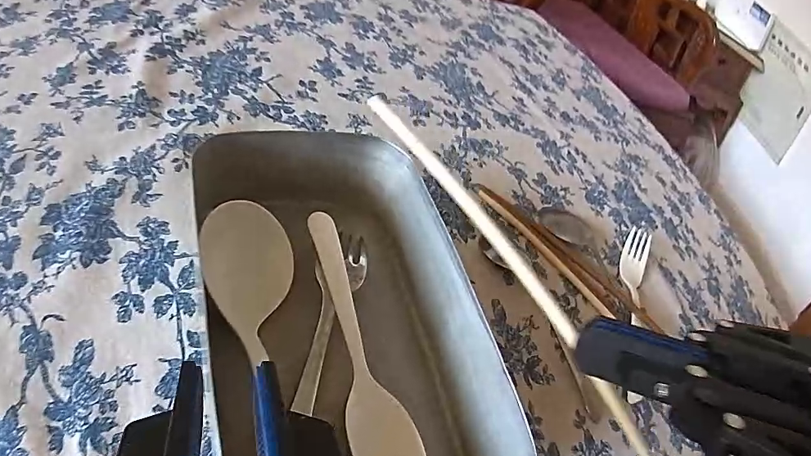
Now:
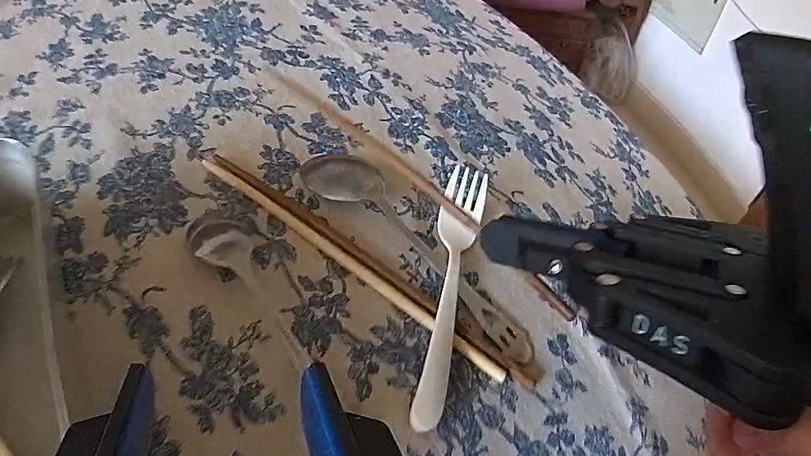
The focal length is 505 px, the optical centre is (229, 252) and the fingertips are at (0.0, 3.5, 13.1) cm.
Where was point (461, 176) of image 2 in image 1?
[634, 239]
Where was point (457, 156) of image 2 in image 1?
[628, 225]
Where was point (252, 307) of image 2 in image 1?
[526, 306]
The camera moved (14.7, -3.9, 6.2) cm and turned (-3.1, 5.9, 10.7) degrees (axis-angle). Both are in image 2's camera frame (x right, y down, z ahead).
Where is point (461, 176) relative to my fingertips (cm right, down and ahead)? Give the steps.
Match in image 1: (634, 239)
Lens distortion: too large to triangulate
Depth by eye ≈ 26.4 cm
Right of the camera ≈ 13.3 cm
Down from the camera ≈ -4.4 cm
Offset = (right, down, depth) - fingertips = (13.3, -4.4, 26.4) - (0.0, 3.5, 13.1) = (13.3, -7.9, 13.3) cm
Between the fingers? no
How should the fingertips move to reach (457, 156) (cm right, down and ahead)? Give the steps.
Match in image 1: (628, 225)
Lens distortion: too large to triangulate
Depth by eye ≈ 29.7 cm
Right of the camera ≈ 14.6 cm
Down from the camera ≈ -6.2 cm
Offset = (right, down, depth) - fingertips = (14.6, -6.2, 29.7) - (0.0, 3.5, 13.1) = (14.6, -9.7, 16.6) cm
Between the fingers? no
